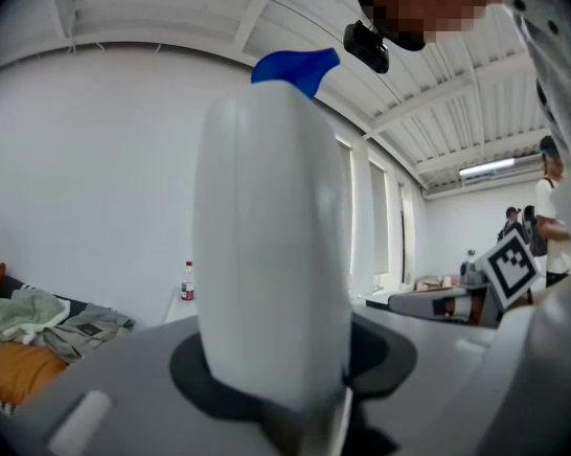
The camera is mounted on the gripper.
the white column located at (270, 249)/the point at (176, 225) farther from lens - The point at (176, 225)
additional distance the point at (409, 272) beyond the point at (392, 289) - 39 centimeters
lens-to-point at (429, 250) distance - 306 centimeters
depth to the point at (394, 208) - 236 centimeters
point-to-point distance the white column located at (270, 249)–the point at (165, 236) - 100 centimeters
